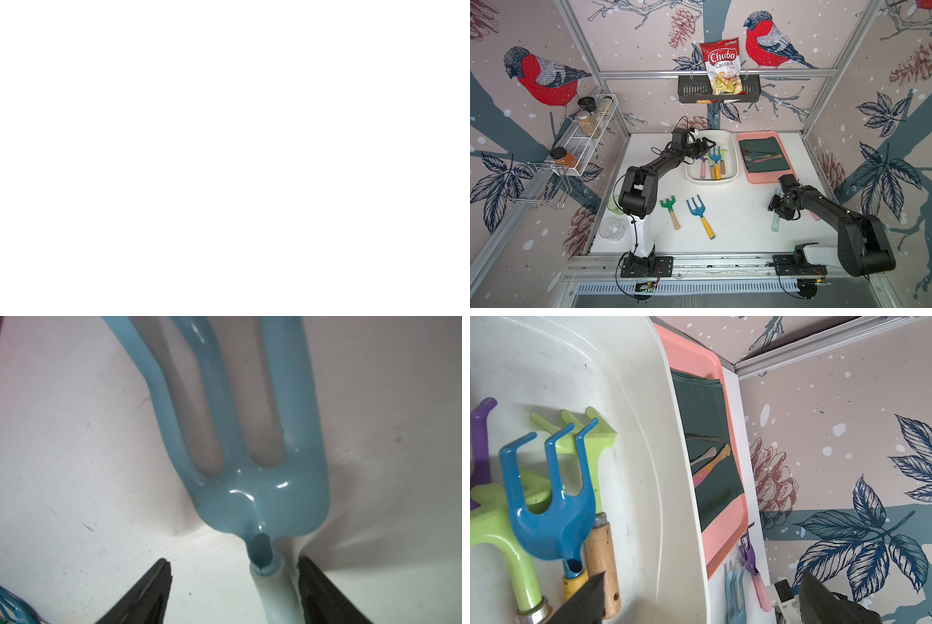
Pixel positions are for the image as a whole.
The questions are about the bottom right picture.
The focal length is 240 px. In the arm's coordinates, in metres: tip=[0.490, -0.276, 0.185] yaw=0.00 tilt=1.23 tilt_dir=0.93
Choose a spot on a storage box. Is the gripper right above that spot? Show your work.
Storage box: at (625, 396)
Going straight down, the gripper lands at: (531, 571)
Offset right in the picture ≈ 0.057 m
Offset up in the picture ≈ 0.164 m
Picture right, in the arm's axes = (cos(yaw), sin(yaw)) = (cos(0.00), sin(0.00)) = (1.000, 0.000)
Picture up, in the arm's axes = (-sin(yaw), cos(yaw)) = (0.000, 1.000)
Move = offset right × picture right + offset up × picture up = 0.057 × (1.000, 0.000) + 0.164 × (0.000, 1.000) = (0.057, 0.164) m
Goal = tip + move = (0.490, -0.276) + (0.057, 0.164) = (0.547, -0.112) m
Length of the move = √(0.057² + 0.164²) = 0.174 m
Lined up (within 0.02 m)? 0.174 ≥ 0.02, so no
